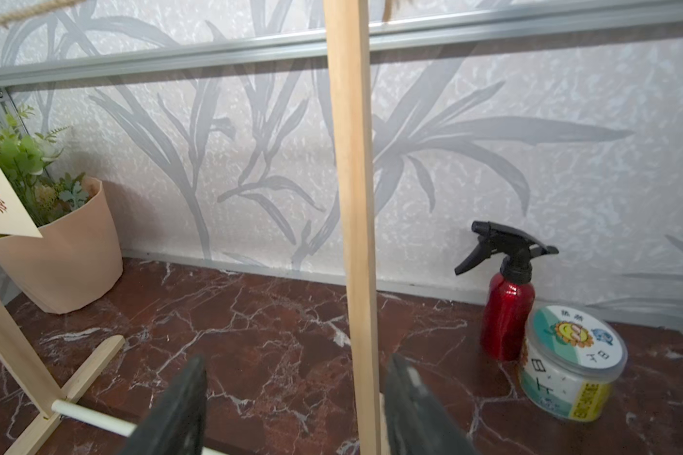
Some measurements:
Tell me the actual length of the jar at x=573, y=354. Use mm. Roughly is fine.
Estimated 113 mm.
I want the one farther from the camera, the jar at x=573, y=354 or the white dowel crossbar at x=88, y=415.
The white dowel crossbar.
